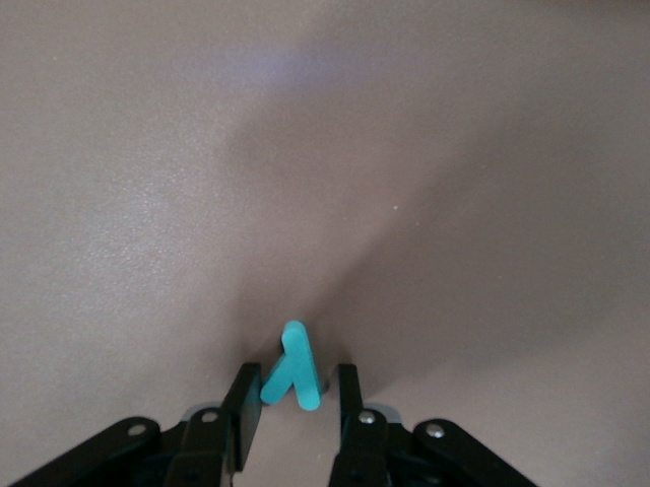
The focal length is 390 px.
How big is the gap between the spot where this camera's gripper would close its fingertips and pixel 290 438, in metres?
0.023

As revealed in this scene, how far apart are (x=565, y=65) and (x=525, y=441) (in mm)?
152

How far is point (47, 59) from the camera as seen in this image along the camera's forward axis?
133 mm

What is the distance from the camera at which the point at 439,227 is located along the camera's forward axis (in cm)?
14.8

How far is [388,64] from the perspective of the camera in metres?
0.135

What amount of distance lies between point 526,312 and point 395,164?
0.080 m

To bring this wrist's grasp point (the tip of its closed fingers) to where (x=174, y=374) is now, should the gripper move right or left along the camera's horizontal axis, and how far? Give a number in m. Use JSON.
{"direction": "left", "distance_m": 0.051}

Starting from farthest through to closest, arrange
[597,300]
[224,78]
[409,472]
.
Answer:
[597,300] > [224,78] > [409,472]

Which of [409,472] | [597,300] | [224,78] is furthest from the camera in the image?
[597,300]

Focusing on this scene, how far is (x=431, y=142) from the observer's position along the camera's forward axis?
0.141 metres

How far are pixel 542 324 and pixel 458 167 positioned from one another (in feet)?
0.239

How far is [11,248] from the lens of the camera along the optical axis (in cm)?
14.6

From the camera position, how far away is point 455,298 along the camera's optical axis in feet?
0.504

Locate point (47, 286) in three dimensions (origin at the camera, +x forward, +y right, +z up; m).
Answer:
(0.149, -0.107, -0.016)

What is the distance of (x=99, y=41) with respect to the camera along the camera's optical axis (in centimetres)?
13.2

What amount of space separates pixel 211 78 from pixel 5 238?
98mm

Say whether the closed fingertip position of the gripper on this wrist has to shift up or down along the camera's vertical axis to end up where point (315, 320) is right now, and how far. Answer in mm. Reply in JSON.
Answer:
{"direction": "up", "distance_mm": 30}

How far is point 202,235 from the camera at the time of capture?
146 mm

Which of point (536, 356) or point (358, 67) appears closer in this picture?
point (358, 67)

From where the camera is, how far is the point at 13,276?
148mm

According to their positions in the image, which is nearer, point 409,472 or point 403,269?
point 409,472

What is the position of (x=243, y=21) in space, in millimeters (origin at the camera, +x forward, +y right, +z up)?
(131, -28, 75)

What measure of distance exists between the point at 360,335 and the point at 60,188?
0.125 metres

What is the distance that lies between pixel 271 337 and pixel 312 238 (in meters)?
0.043

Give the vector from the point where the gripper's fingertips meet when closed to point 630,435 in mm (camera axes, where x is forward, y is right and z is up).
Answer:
(5, 142, -23)

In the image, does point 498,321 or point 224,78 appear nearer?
point 224,78

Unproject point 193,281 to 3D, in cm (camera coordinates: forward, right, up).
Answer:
(15.0, -5.1, -1.4)
